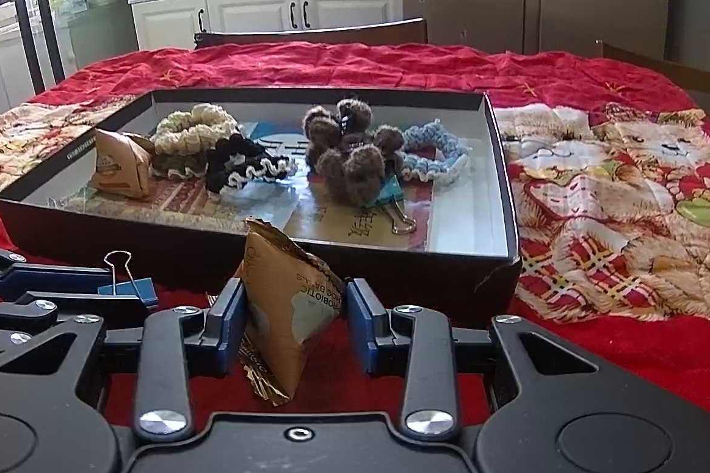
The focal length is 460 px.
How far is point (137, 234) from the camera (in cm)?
22.4
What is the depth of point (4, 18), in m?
2.845
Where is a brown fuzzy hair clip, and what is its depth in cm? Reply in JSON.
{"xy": [353, 157], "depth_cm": 26.5}
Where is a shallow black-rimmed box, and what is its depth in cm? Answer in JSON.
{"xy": [465, 267], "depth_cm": 17.5}
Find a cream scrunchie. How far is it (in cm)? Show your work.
Location: (194, 132)
Edges: (153, 143), (233, 117)
Size in pixels = sqrt((233 - 153)^2 + (143 - 117)^2) = 84 px
Actual size: about 6.5 cm
Distance = focal length * actual size / size in pixels = 460 * 6.5 / 84 = 35.6 cm
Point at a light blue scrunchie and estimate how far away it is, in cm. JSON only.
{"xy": [417, 168], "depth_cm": 29.2}
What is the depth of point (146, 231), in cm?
22.1
